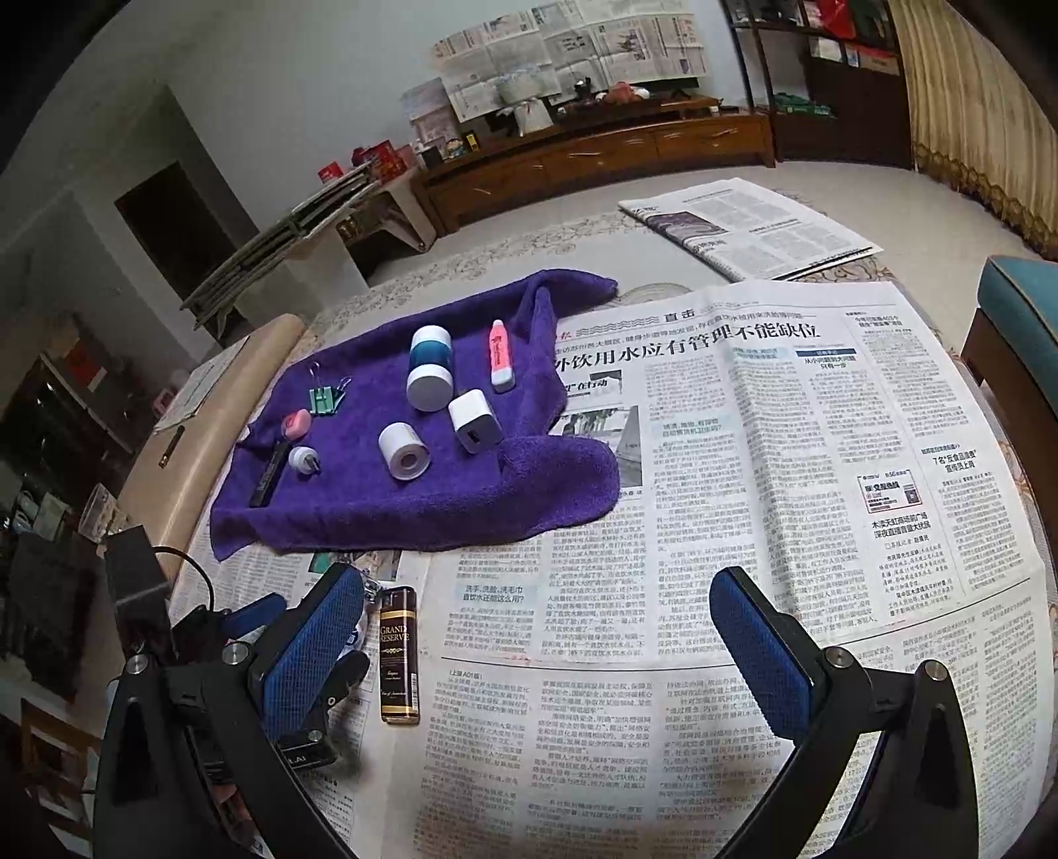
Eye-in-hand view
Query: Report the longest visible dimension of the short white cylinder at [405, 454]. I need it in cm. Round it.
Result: 4cm
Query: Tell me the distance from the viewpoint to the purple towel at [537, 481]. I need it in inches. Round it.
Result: 8in
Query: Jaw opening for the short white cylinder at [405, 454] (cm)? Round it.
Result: 3cm
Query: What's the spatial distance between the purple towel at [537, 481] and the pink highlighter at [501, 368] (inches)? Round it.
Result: 5in
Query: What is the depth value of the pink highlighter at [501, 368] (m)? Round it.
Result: 0.30m
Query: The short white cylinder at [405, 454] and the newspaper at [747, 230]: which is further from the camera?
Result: the newspaper
